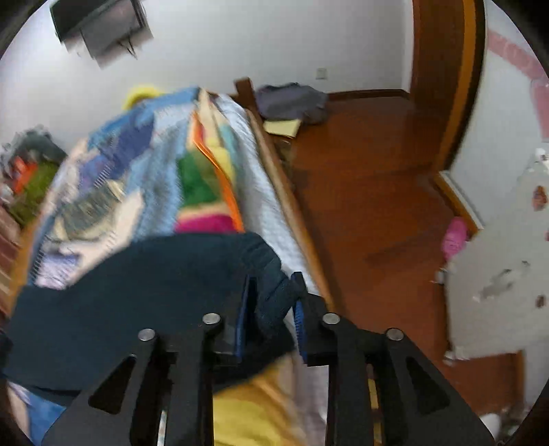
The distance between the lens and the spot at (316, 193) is thirty-eight inches.
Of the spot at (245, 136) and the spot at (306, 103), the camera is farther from the spot at (306, 103).
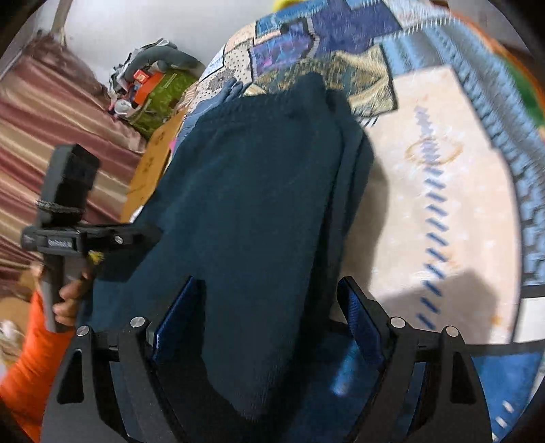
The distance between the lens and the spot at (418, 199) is four inches.
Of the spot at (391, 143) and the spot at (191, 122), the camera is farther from the spot at (191, 122).
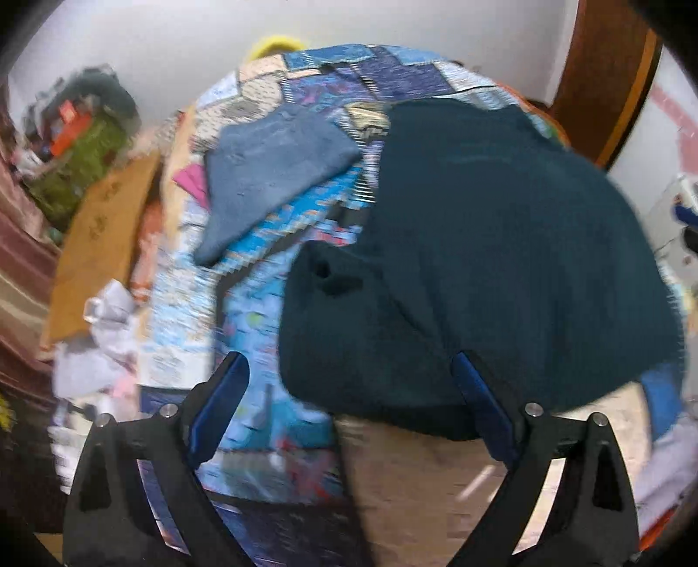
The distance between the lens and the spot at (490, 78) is fifty-two inches.
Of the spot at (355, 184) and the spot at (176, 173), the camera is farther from the spot at (176, 173).
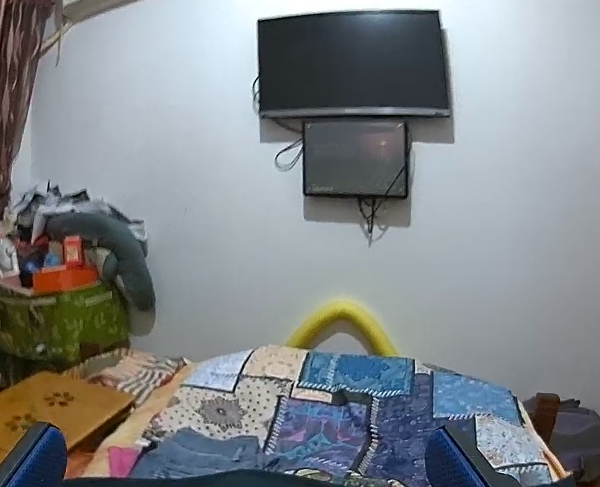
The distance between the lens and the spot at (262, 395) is thirty-three inches.
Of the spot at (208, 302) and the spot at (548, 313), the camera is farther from the spot at (208, 302).
